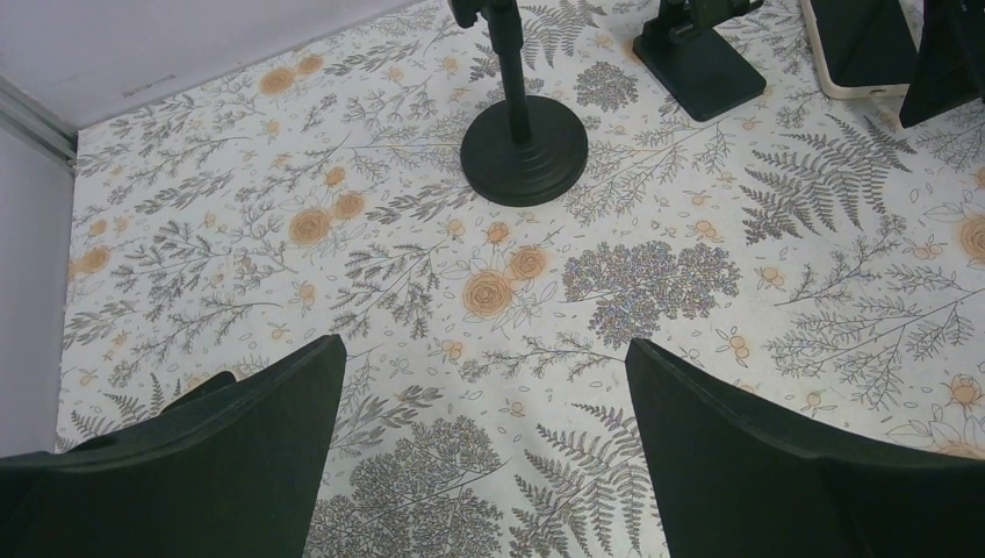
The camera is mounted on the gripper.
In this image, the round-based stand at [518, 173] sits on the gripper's right.
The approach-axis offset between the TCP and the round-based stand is 262 mm.
